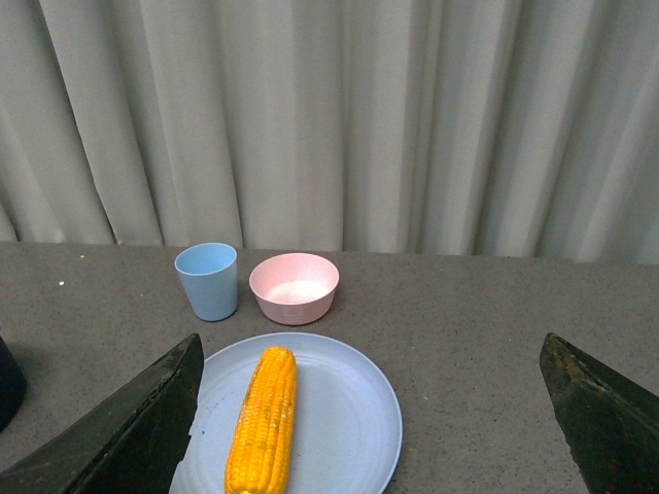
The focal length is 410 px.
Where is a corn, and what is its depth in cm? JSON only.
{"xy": [259, 455], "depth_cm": 31.8}
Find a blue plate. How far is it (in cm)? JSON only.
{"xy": [348, 424], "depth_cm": 39.3}
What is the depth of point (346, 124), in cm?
61.9
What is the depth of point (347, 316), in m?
0.543
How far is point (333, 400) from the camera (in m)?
0.416
